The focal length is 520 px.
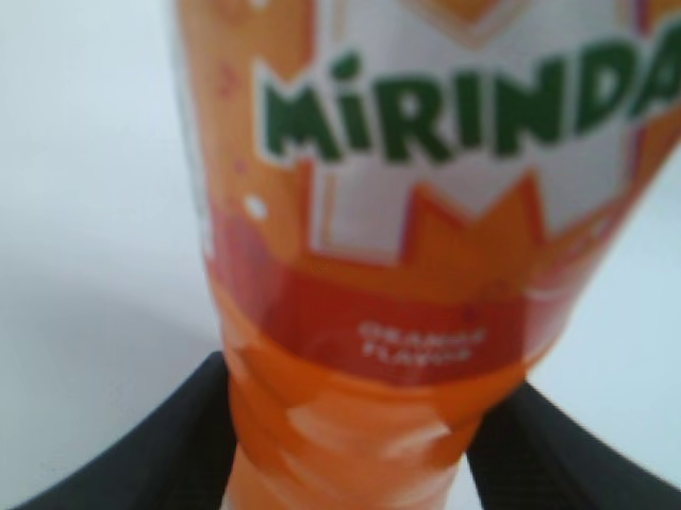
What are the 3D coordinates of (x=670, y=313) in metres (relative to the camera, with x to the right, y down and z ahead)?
(0.127, 0.029, 0.202)

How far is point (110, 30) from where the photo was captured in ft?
1.02

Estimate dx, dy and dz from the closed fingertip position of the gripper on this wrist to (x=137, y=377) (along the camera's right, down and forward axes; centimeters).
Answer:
(-6.8, 1.0, 4.9)

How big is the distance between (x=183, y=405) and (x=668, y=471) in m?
0.15

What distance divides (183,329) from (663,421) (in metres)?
0.16

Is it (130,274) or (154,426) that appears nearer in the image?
(154,426)

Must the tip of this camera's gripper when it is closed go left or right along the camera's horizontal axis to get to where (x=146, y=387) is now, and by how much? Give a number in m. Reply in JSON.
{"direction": "left", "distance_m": 0.064}

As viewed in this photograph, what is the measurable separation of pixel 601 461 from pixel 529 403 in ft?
0.06

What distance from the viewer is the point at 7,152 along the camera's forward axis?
23.6 cm

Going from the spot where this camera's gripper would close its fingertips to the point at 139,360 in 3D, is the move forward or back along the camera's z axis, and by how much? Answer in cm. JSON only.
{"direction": "forward", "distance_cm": 5.3}

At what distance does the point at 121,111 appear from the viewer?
10.24 inches

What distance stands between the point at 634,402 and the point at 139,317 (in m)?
0.17

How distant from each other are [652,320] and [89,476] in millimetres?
198

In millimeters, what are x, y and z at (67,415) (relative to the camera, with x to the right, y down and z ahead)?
(-82, 53, 158)

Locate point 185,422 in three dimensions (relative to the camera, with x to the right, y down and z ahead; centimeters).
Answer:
(-2.6, 3.1, 8.8)

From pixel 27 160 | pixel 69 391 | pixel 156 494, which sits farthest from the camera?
pixel 27 160

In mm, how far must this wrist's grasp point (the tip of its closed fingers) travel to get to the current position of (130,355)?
90

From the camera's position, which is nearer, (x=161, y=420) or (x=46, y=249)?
(x=161, y=420)

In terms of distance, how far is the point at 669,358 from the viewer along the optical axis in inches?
7.42

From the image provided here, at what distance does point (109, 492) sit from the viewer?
0.07m

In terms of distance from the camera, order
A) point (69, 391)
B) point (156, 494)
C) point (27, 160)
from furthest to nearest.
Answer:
point (27, 160), point (69, 391), point (156, 494)

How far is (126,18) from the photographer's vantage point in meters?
0.32

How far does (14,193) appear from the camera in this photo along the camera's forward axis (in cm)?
21.9

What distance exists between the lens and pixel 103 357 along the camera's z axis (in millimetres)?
172

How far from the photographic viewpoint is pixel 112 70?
283 millimetres

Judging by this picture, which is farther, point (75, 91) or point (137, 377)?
point (75, 91)

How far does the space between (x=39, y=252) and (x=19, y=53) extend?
6.09 inches
